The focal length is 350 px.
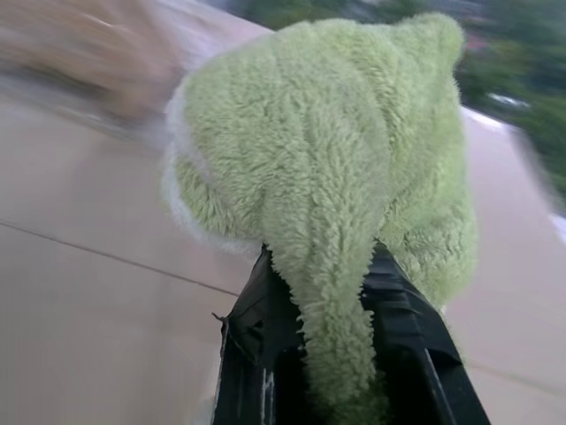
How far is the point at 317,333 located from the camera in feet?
0.180

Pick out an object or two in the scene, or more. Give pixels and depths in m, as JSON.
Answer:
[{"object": "green fluffy cloth", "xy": [327, 150], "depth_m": 0.063}]

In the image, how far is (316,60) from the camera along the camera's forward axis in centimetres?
7.2

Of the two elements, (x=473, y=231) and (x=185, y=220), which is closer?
(x=185, y=220)

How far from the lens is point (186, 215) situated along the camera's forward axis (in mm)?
80

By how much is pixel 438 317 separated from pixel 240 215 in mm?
40

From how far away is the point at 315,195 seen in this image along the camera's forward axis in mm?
60

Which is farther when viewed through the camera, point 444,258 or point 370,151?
point 444,258

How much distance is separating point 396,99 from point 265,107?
0.029 metres

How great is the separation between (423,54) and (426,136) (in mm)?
19

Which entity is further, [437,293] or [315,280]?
[437,293]

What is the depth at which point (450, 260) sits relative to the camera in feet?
0.318

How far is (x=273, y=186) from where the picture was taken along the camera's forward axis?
0.210ft

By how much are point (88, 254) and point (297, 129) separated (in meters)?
0.151

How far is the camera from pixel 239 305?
6.2 centimetres

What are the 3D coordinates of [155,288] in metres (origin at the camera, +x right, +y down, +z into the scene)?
(-0.061, 0.038, 0.172)

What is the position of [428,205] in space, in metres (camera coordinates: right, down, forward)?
(0.041, -0.001, 0.095)

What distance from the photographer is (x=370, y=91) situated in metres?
0.072
